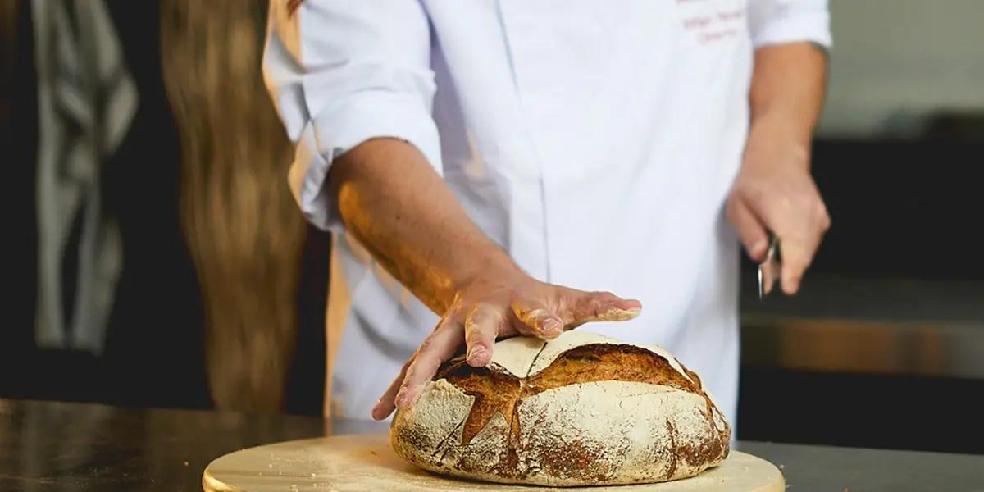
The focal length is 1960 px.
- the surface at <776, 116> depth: 7.2ft
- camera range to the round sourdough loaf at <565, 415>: 5.0ft
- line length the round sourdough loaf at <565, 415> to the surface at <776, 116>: 2.5ft
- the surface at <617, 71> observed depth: 6.8ft
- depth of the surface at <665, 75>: 6.9ft
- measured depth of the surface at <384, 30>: 6.4ft
